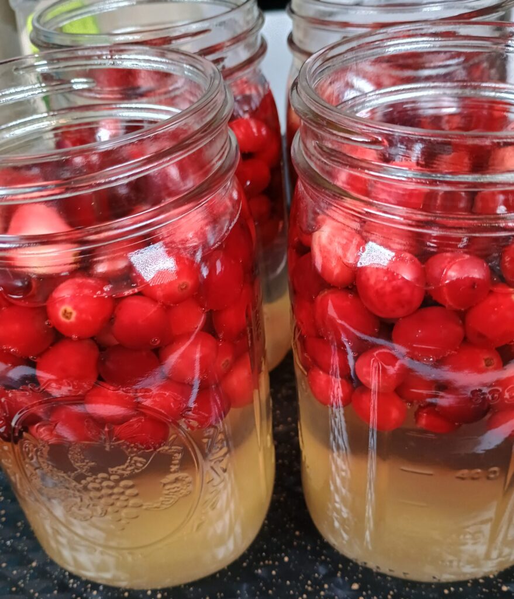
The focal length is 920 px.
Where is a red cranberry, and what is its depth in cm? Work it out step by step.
Location: (429, 333)
Edge pixels: (392, 337), (464, 329)
Apparent span = √((464 - 392)² + (337 - 329)²) = 72 px
Real span ≈ 2.0 cm
Distance from the camera = focal length × real span / apparent span = 920 × 2.0 / 72 = 25.6 cm
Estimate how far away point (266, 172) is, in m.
0.331
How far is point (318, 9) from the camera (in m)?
0.324
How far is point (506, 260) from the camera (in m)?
0.251
